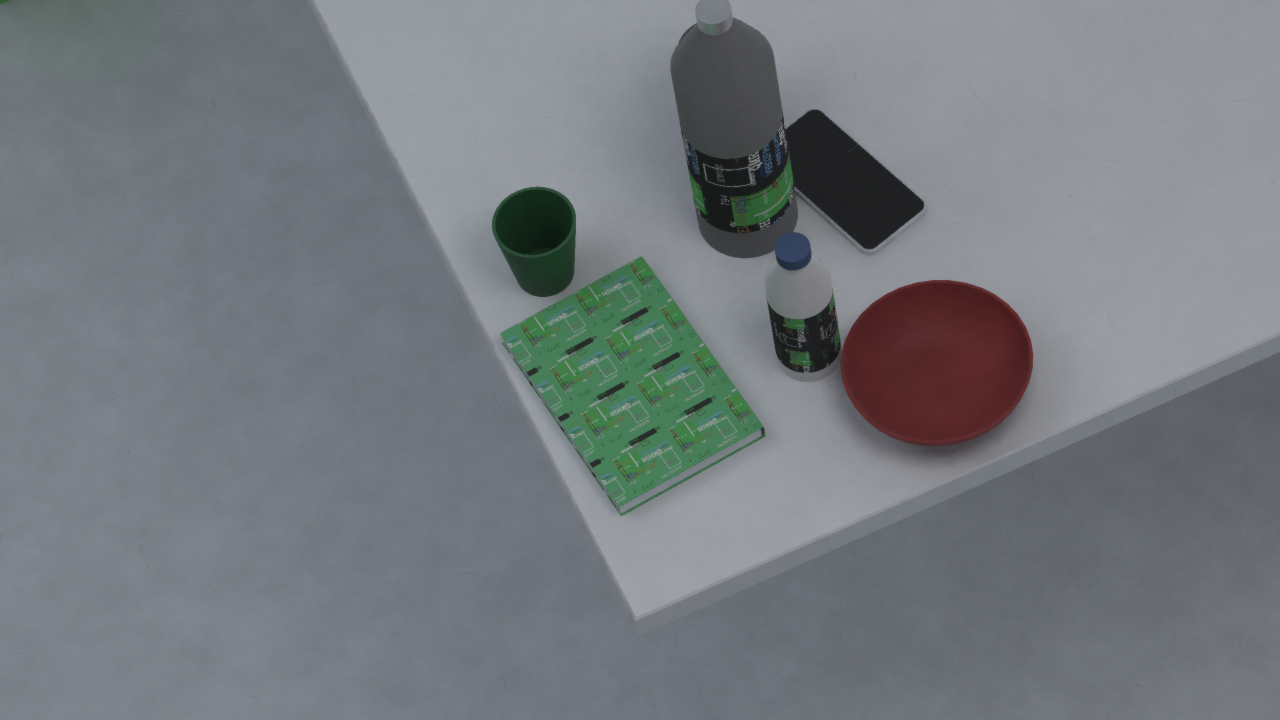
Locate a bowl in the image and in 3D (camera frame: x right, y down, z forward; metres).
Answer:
(937,362), at (0.254, 0.002, 4.950)

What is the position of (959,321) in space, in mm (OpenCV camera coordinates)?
(274, -33, 4958)

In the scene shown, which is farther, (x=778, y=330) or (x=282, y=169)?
(x=282, y=169)

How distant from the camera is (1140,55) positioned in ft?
16.735

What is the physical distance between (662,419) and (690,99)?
0.933 ft

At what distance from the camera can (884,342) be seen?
4.955 meters

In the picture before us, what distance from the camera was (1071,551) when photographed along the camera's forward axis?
18.210ft

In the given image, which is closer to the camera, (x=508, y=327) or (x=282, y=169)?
(x=508, y=327)

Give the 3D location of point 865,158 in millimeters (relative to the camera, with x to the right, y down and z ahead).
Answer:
(197, -176, 5064)

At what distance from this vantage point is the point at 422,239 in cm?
582.3

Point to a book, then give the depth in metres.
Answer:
(632,385), 4.956 metres

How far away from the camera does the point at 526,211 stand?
501.7cm

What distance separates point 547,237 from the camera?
5045mm

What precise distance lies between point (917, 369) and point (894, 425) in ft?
0.210

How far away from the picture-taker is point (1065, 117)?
507.4 cm

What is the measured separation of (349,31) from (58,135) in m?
0.808

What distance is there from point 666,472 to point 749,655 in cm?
65.5

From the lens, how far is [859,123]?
509.5 cm

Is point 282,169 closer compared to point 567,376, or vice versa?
point 567,376
